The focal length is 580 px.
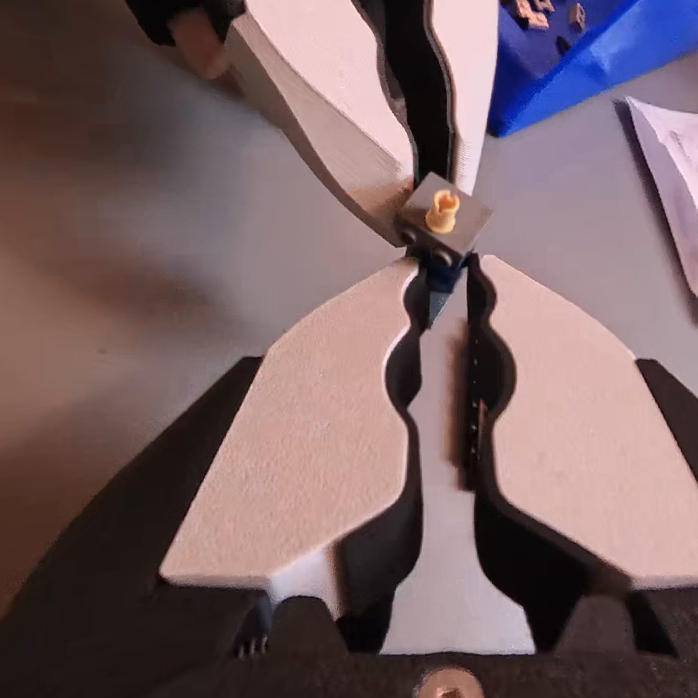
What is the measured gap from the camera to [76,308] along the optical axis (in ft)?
0.618

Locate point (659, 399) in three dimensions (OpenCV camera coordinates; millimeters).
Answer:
(47, 8, 81)

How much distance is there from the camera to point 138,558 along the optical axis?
7.3 cm

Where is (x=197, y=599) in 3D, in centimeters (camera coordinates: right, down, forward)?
(-1.5, 2.6, 6.8)

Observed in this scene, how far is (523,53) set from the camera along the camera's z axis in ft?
0.686

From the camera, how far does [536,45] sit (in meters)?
0.286

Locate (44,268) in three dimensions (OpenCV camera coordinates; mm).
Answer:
(-88, -26, 190)

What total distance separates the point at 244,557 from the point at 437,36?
0.354ft

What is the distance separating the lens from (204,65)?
0.136m

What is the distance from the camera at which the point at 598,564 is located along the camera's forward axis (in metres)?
0.063

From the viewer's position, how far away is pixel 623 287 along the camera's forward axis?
247mm

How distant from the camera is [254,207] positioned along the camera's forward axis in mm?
214

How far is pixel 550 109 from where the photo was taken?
0.831 ft
